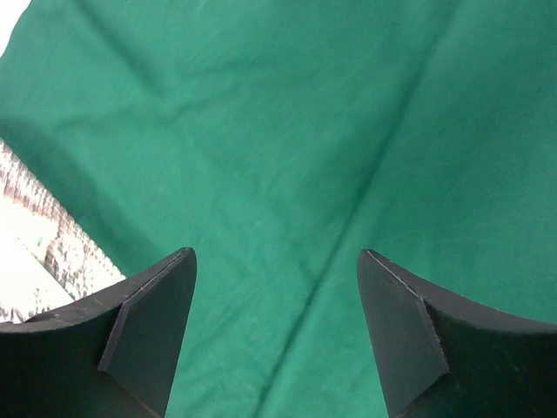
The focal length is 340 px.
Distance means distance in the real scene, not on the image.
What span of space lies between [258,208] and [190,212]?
5.7 cm

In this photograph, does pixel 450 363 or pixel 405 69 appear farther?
pixel 405 69

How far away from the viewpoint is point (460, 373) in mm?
62

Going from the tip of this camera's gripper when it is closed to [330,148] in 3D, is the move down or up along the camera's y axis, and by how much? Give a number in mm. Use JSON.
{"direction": "up", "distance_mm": 61}

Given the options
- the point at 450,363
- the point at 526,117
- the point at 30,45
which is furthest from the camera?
the point at 30,45

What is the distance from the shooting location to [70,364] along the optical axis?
62mm

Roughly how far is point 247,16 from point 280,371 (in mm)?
276

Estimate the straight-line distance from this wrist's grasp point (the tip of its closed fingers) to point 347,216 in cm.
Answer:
11.6

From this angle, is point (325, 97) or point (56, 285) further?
point (56, 285)

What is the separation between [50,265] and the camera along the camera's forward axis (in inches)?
11.76

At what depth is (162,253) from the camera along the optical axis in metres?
0.288

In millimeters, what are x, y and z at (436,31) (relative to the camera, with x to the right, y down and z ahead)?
(102, -112, 216)

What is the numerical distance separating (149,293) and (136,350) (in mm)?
16

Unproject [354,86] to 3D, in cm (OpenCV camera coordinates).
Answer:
(5.3, -8.2, 23.2)

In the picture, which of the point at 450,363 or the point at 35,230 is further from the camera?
the point at 35,230

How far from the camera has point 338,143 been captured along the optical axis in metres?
0.242

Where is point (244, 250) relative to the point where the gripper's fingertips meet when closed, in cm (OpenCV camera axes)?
(-2.2, 1.5, 12.3)

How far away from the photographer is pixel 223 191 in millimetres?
266

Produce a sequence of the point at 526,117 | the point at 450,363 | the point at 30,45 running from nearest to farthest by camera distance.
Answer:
the point at 450,363 < the point at 526,117 < the point at 30,45

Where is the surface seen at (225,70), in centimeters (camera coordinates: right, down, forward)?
(-3.7, -10.0, 24.7)

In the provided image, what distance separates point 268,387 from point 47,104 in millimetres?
303

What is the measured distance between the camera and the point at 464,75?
0.709ft

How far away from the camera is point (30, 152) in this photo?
29.4cm

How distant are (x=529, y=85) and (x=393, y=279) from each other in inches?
7.48

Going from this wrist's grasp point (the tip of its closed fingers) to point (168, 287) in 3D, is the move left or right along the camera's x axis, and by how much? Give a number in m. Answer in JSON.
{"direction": "left", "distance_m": 0.033}

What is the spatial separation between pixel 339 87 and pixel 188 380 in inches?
10.98

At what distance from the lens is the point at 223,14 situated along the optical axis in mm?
240
